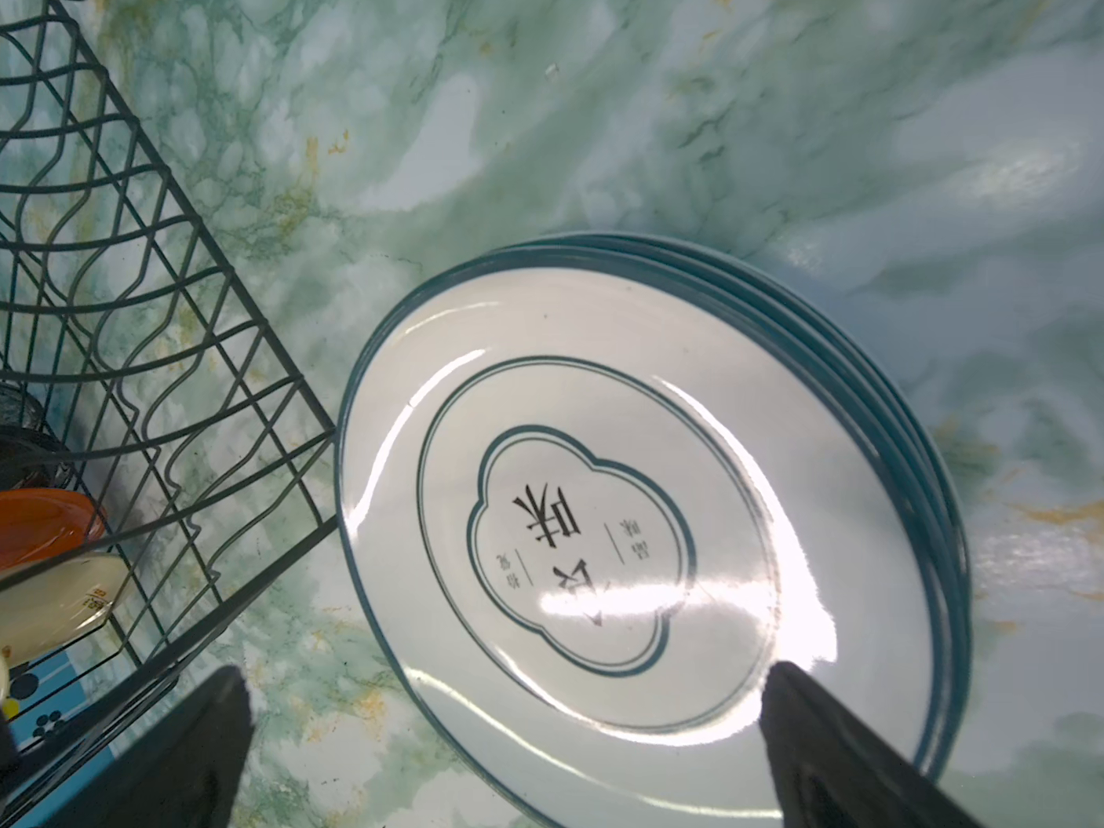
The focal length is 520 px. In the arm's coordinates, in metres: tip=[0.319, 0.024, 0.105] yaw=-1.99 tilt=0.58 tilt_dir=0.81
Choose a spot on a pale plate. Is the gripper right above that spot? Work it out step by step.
Pale plate: pixel (562, 410)
Where the gripper would land: (619, 523)
Offset right in the image ≈ -0.018 m
Offset up in the image ≈ 0.029 m
Image right, in the arm's axes = (cos(yaw), sin(yaw)) = (cos(-1.99), sin(-1.99)) = (-0.407, -0.913)
Image up, in the arm's axes = (-sin(yaw), cos(yaw)) = (0.913, -0.407)
Move = offset right × image right + offset up × image up = -0.018 × (-0.407, -0.913) + 0.029 × (0.913, -0.407) = (0.034, 0.005) m
Target = tip + move = (0.319, 0.024) + (0.034, 0.005) = (0.353, 0.029) m
Distance to move = √(0.034² + 0.005²) = 0.034 m
Lined up (within 0.02 m)? 0.034 ≥ 0.02, so no
